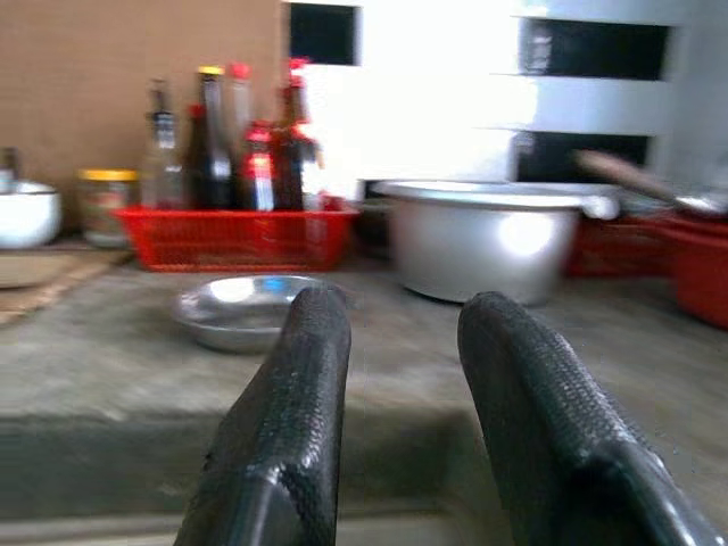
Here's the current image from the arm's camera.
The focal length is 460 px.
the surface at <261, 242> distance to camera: 61.6 centimeters
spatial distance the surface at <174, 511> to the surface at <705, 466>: 31.9 centimeters
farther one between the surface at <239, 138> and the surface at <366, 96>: The surface at <366, 96>
